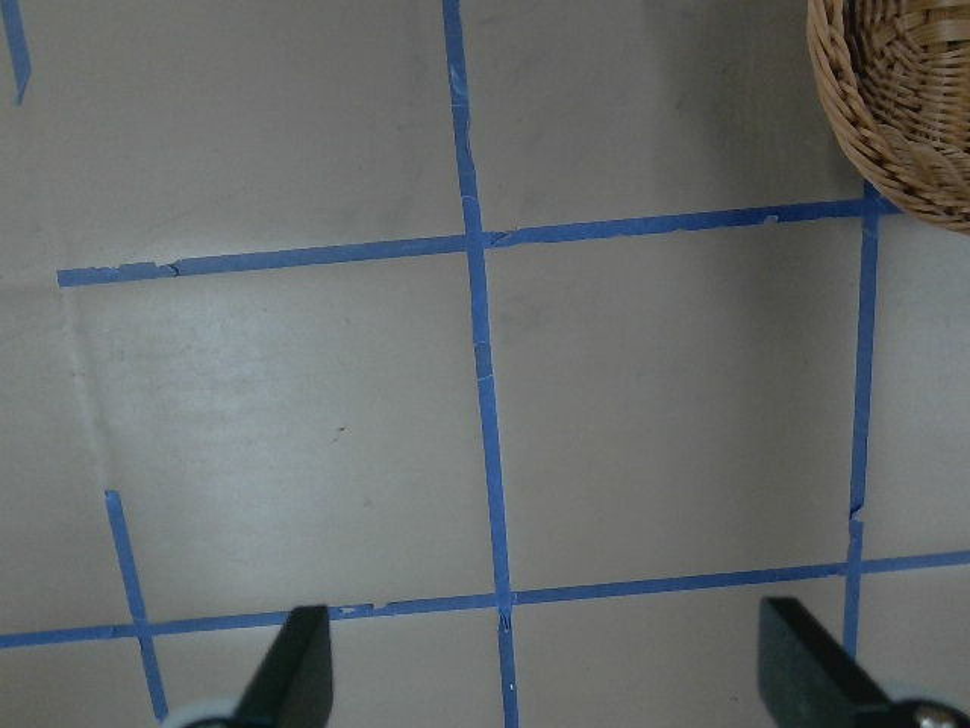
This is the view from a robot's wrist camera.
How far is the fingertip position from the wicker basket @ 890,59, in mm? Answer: About 381 mm.
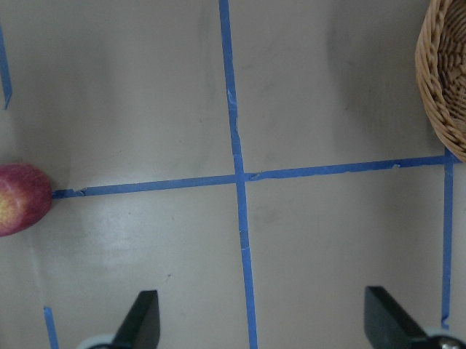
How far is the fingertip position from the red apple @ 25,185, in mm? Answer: About 295 mm.
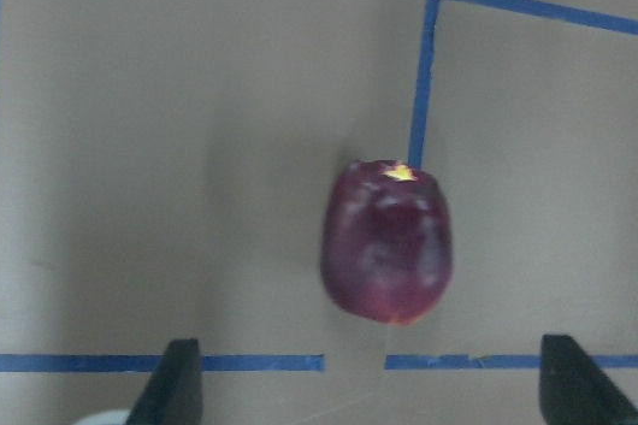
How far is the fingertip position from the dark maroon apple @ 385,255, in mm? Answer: About 138 mm.
